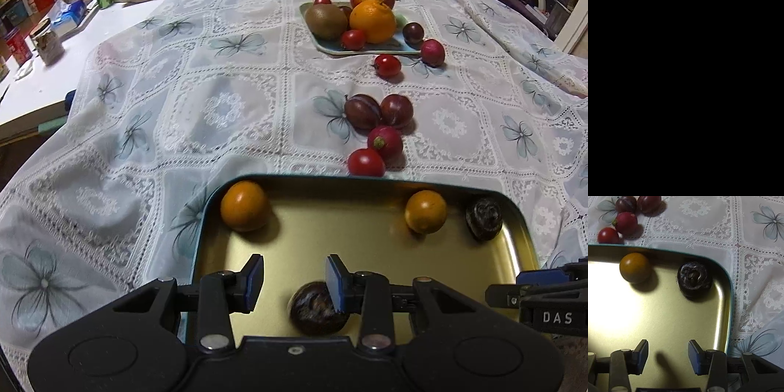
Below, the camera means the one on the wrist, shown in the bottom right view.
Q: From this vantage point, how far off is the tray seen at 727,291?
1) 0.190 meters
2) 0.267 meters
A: 1
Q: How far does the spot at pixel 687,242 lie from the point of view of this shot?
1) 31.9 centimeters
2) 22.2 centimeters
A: 2
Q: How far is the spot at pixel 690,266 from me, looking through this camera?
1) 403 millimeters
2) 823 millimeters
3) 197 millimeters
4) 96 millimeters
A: 3
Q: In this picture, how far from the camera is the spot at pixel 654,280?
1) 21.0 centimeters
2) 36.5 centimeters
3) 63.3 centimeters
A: 1
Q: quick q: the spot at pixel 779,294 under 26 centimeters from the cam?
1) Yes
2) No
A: 1
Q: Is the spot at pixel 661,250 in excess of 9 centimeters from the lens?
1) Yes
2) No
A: 1
